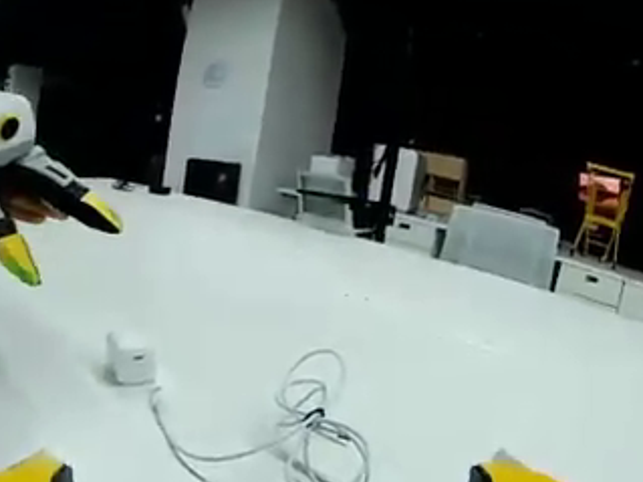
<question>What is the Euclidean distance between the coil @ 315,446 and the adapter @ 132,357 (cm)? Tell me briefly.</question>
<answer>They're about 15.8 cm apart.</answer>
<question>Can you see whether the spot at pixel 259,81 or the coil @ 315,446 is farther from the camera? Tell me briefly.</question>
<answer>The spot at pixel 259,81, by depth.</answer>
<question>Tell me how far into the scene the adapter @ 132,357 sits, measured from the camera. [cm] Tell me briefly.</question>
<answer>The adapter @ 132,357 sits about 30.4 cm away.</answer>
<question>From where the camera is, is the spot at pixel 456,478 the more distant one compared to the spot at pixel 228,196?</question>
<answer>no</answer>
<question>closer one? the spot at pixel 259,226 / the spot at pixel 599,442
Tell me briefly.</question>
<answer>The spot at pixel 599,442 is nearer the lens.</answer>
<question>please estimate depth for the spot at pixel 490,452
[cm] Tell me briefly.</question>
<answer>That's 30.5 cm.</answer>
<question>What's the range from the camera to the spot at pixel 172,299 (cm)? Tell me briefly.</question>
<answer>Somewhere near 51.6 cm.</answer>
